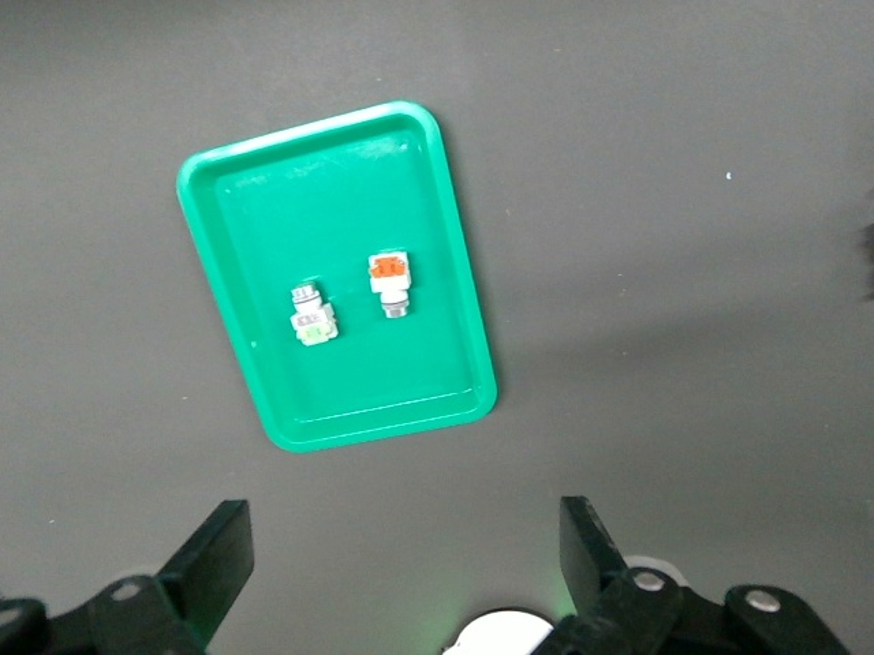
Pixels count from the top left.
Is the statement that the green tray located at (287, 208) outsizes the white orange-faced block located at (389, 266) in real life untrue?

No

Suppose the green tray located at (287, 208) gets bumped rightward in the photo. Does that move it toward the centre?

Yes

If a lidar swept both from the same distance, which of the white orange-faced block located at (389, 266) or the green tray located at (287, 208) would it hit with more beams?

The green tray

